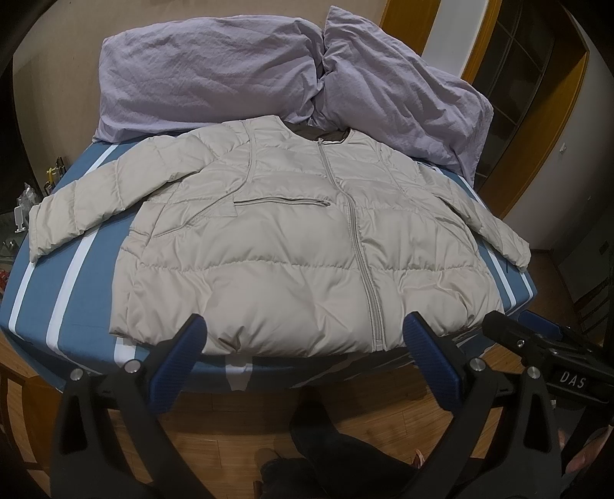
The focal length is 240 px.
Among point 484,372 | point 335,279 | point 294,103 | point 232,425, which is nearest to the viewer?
point 484,372

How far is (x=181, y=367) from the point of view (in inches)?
3.05

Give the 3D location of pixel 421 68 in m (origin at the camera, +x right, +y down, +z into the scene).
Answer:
(0.321, -0.507, 0.449)

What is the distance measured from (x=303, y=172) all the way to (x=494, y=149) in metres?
1.66

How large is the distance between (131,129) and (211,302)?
0.50m

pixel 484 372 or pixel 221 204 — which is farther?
pixel 221 204

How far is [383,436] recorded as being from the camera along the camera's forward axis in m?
0.75

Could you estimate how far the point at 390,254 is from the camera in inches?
11.39

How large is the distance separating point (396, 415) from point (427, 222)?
943 mm

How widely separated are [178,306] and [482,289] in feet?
1.29

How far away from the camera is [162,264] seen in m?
0.22

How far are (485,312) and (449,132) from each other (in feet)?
1.86

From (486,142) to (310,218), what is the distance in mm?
1619

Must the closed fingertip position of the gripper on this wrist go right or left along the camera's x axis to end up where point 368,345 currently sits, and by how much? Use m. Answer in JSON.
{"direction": "right", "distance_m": 0.065}

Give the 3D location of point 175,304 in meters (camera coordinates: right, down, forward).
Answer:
(-0.124, 0.051, 0.196)

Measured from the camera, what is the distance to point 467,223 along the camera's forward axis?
427 mm

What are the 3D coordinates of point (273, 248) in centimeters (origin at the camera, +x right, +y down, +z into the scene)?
(-3.5, -0.3, 24.9)

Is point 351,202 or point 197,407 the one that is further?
point 197,407

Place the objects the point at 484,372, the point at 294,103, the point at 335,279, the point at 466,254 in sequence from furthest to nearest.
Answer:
the point at 294,103 → the point at 466,254 → the point at 335,279 → the point at 484,372

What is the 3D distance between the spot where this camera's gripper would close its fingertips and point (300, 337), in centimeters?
8.0

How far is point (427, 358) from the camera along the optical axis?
0.269ft

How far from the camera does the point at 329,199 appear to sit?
318mm

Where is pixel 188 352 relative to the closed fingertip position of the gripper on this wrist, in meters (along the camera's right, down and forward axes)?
(-0.050, 0.009, -0.045)

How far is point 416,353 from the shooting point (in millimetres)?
92

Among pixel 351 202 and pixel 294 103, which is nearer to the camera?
pixel 351 202

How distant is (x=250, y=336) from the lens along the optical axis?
7.27 inches

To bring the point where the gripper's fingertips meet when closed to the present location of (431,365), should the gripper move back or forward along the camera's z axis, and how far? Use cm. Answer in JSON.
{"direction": "back", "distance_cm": 5.3}
